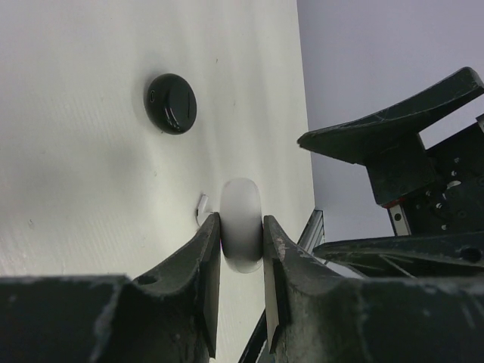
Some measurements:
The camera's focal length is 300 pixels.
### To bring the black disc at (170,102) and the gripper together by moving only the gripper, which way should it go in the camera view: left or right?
left

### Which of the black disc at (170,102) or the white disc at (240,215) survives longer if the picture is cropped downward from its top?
the white disc

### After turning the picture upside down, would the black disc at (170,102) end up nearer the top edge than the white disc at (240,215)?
no

